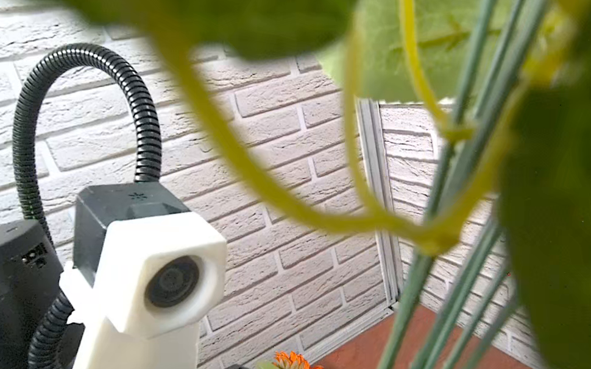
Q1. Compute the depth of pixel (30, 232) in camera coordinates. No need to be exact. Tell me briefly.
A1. 21cm.

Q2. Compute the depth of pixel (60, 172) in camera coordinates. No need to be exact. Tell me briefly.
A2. 61cm.

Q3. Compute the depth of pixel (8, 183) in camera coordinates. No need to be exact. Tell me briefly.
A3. 59cm.

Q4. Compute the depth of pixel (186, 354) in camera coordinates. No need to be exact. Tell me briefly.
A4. 17cm.

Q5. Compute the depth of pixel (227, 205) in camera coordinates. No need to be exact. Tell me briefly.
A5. 73cm.

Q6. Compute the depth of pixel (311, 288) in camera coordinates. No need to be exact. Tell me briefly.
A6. 83cm.

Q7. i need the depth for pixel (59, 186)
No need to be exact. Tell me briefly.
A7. Close to 61cm.

